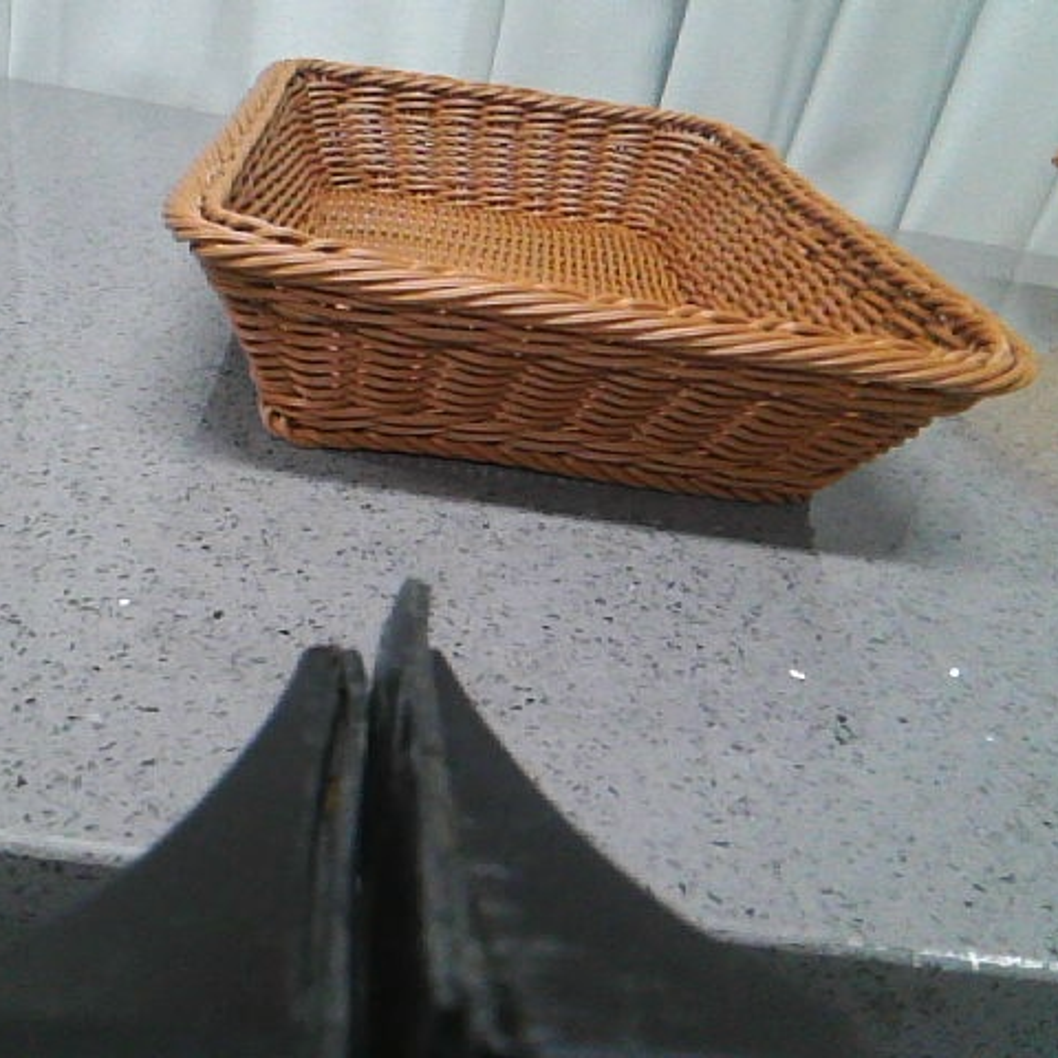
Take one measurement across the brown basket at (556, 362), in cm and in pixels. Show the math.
Actual size ≈ 23.3 cm
Edge pixels: (177, 236), (1025, 342)
Size in pixels = sqrt((1025 - 177)^2 + (342 - 236)^2) = 855 px
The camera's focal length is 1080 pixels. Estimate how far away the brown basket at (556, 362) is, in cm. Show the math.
Depth = focal length * actual size / size in pixels = 1080 * 23.3 / 855 = 29.4 cm
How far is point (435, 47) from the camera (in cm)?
72.2
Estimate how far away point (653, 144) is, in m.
0.567
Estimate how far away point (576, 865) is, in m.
0.074
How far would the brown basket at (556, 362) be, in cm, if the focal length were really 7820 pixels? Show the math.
Depth = focal length * actual size / size in pixels = 7820 * 23.3 / 855 = 213.1 cm
